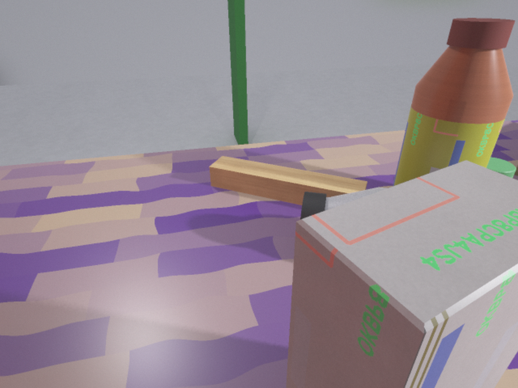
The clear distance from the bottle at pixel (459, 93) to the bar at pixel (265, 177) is 19 millimetres.
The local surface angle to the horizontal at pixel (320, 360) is 90°.
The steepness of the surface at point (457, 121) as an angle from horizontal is 89°.
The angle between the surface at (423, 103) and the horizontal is 90°.
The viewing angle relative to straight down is 59°.
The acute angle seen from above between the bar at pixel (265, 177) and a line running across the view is 23°.
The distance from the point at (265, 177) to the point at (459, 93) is 135 millimetres.
